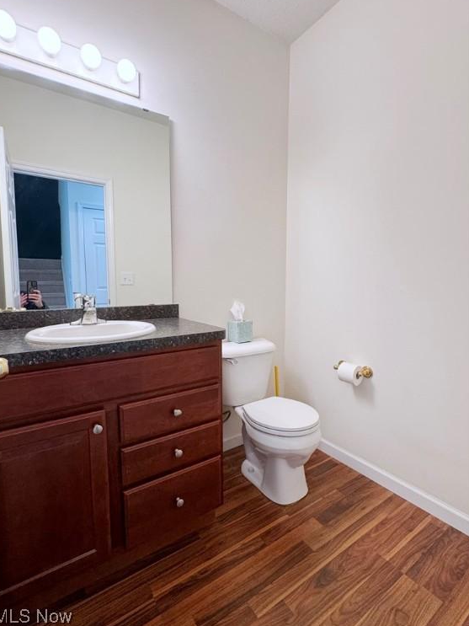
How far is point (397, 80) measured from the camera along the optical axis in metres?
1.50

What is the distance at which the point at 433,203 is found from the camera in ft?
4.62

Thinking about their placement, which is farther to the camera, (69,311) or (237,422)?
(237,422)

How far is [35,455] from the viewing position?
3.06 ft

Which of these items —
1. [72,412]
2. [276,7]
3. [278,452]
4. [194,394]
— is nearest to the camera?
[72,412]

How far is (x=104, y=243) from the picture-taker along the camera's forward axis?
1490mm

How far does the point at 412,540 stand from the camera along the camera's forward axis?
53.1 inches

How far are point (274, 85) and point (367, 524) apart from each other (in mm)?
2520

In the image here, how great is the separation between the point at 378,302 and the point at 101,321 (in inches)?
55.1

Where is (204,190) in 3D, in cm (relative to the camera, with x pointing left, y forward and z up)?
(17, 178, 70)

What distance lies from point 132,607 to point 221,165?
204 cm

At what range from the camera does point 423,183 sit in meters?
1.44

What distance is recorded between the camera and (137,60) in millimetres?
1512

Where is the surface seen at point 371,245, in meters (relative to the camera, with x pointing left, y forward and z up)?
(-0.73, 1.67, 0.36)

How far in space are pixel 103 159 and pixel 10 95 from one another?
1.29 ft

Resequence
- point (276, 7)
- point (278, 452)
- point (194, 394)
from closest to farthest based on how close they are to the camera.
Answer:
point (194, 394)
point (278, 452)
point (276, 7)

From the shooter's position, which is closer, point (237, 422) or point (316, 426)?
point (316, 426)

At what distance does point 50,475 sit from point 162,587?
2.01 ft

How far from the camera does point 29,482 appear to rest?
0.93 metres

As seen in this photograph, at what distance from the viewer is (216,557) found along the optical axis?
126 cm

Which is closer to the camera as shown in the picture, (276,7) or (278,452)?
(278,452)

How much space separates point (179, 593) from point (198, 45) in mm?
2524

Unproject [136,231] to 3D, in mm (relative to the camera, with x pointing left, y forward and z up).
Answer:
(497, 1572, 415)
